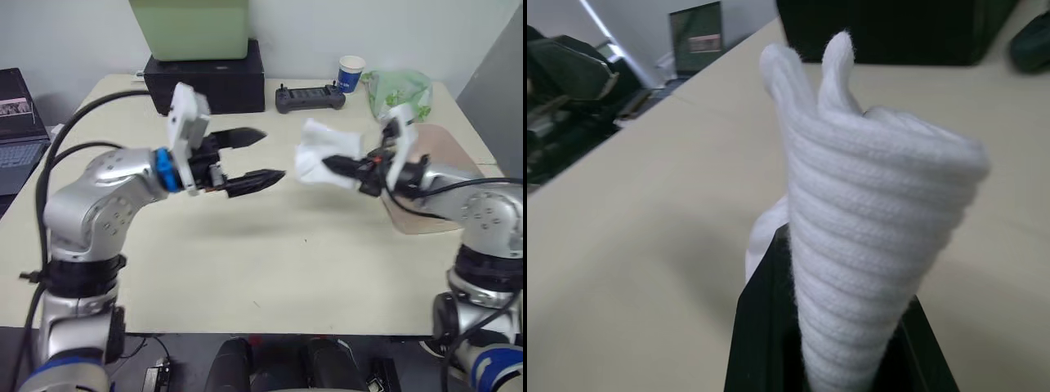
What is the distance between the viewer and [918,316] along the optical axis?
2.47 inches

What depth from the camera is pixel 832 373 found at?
55mm

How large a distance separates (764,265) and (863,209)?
0.026m

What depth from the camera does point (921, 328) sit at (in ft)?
0.198

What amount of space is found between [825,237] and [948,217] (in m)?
0.022

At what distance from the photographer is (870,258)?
5.3cm

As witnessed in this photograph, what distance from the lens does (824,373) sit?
0.183 feet

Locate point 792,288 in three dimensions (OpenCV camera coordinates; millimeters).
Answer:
(1, 19, 63)

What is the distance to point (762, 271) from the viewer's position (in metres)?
0.067

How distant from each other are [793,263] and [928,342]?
2.9 centimetres

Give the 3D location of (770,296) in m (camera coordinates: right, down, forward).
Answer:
(-0.003, 0.020, 0.061)

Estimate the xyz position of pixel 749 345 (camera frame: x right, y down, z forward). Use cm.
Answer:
(-0.7, 2.6, 5.5)

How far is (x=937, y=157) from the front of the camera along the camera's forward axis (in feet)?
0.173

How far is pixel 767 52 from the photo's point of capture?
7.2 cm

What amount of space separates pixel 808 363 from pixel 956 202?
1.54 inches

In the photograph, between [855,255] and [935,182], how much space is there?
1.9cm

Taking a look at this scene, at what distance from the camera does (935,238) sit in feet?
0.185
